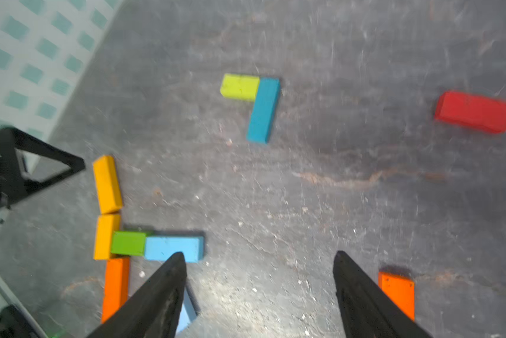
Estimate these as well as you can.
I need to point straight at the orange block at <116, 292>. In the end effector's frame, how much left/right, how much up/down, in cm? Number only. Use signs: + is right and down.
(-20.6, +20.1)
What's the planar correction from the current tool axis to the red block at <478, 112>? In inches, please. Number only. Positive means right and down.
(+9.5, -1.1)
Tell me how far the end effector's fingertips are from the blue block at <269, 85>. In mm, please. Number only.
245
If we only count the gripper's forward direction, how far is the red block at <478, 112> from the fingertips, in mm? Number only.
154
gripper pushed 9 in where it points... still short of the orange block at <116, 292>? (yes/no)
No.
